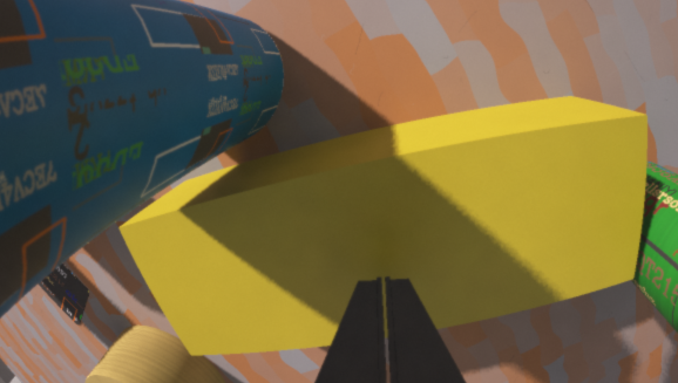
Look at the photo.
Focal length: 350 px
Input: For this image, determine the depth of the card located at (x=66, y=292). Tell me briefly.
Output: Maybe 199mm.
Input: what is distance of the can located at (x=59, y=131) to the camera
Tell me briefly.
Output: Looks like 33mm.
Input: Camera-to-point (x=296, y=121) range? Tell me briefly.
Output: I'd say 140mm.
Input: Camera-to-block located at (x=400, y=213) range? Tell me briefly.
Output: Maybe 93mm.
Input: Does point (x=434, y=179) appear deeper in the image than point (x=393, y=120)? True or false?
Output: false
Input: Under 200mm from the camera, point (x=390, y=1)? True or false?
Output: true
